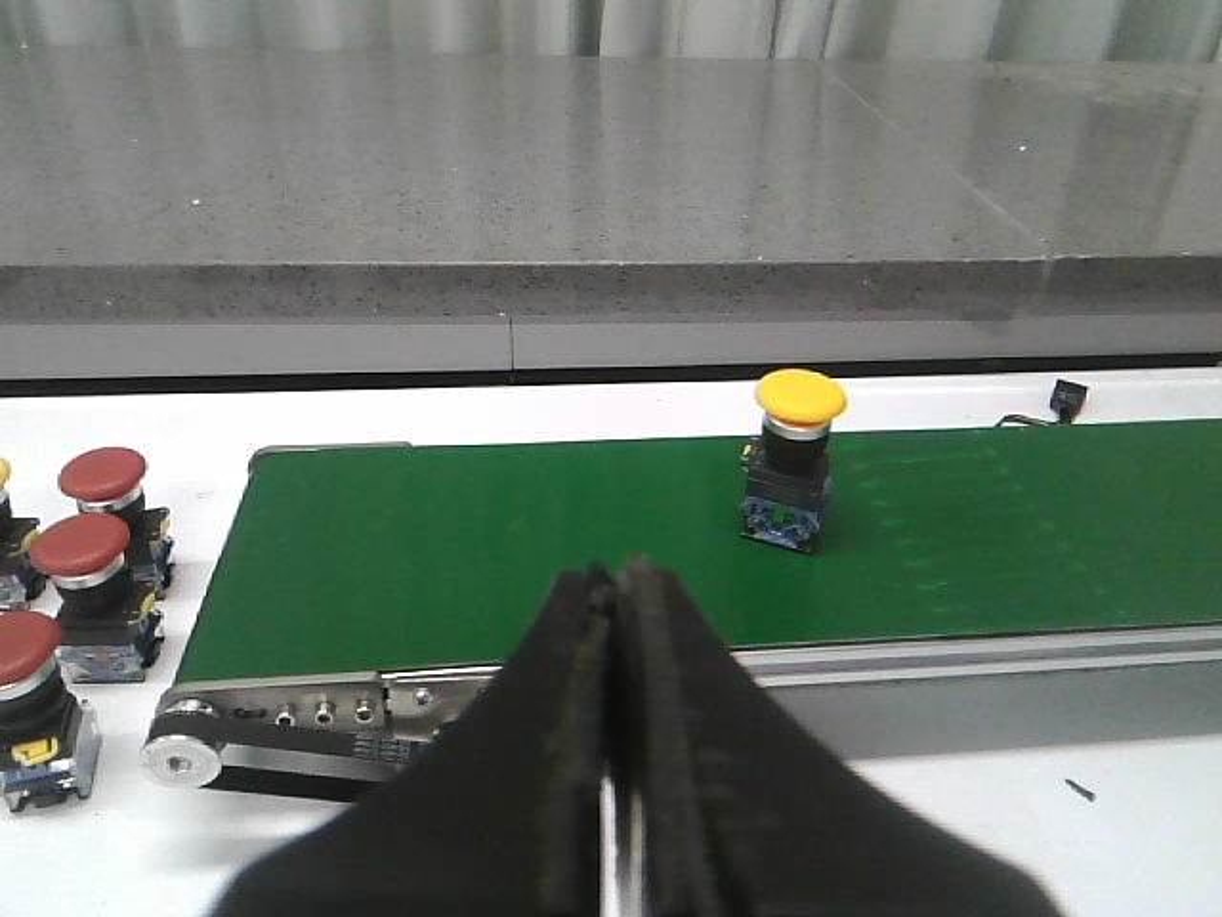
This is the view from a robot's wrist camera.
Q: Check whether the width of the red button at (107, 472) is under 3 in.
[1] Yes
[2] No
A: 1
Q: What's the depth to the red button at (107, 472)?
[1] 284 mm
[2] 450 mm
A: 2
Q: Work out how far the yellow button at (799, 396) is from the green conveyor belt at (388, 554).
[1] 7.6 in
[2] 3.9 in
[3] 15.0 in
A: 1
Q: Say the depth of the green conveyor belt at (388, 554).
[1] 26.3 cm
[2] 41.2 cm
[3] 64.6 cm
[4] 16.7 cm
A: 2
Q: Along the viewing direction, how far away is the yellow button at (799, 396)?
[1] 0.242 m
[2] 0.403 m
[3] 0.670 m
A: 2
